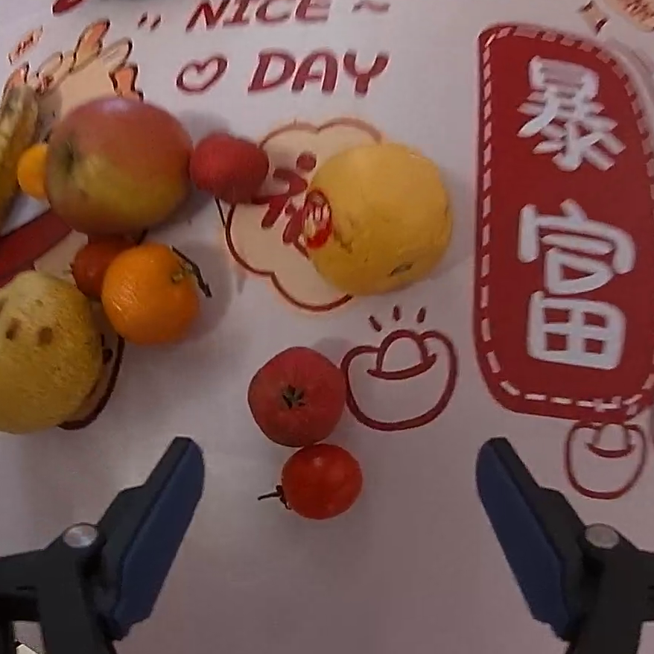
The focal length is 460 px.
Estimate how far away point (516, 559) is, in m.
0.083
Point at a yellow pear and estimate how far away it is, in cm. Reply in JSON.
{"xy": [25, 353], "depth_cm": 13.7}
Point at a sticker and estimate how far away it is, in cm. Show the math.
Pixel: (317, 219)
Opposite edges: (317, 191), (317, 248)
Size in the image = 248 - 191 = 57 px
Physical size ~ 1.9 cm
Depth = focal length * physical size / size in the image = 460 * 1.9 / 57 = 15.3 cm
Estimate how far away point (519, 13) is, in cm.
20.7
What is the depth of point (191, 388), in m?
0.183
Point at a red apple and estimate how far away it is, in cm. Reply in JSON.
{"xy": [118, 164], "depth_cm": 15.2}
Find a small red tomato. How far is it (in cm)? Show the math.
Pixel: (322, 480)
Opposite edges: (280, 481), (363, 481)
Size in the image = 363 - 280 = 83 px
Physical size ~ 2.9 cm
Depth = focal length * physical size / size in the image = 460 * 2.9 / 83 = 16.1 cm
